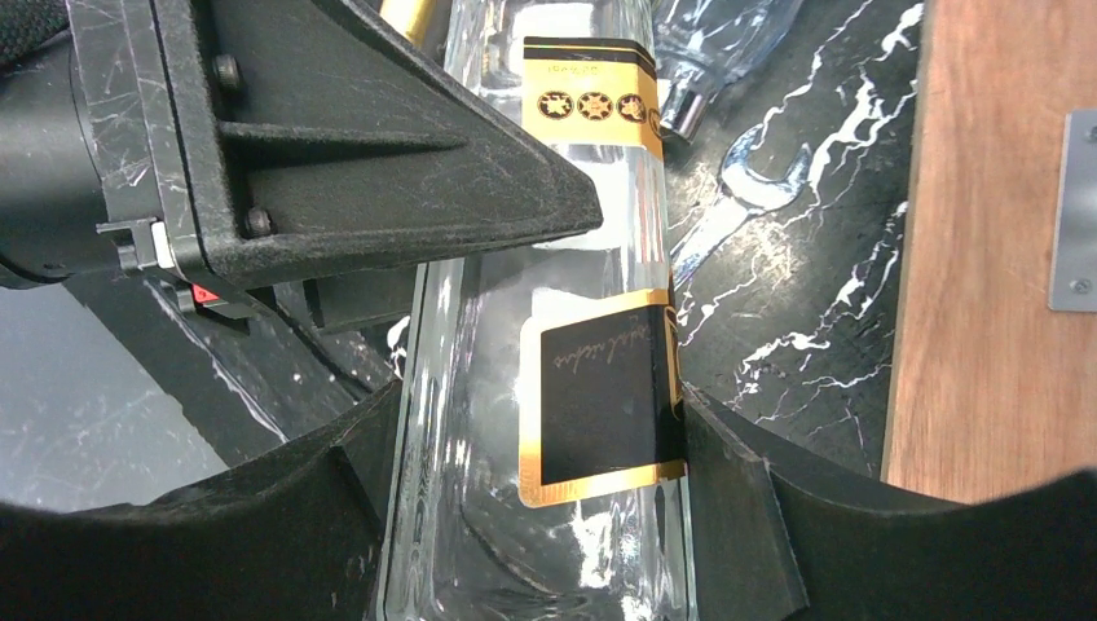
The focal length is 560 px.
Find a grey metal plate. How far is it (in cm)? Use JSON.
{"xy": [1071, 296], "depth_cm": 28.3}
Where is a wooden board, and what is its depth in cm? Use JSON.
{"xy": [992, 426], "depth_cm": 29.9}
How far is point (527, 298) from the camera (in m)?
0.127
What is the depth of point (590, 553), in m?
0.111
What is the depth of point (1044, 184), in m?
0.285
